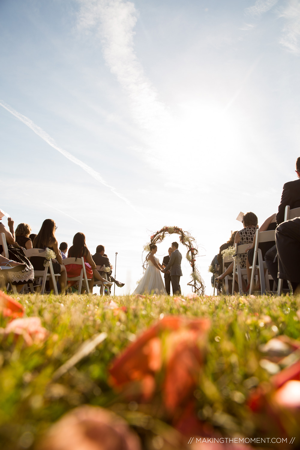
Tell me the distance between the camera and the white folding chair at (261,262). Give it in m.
4.64
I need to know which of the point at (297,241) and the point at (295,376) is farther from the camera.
point at (297,241)
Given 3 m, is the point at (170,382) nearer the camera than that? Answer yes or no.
yes
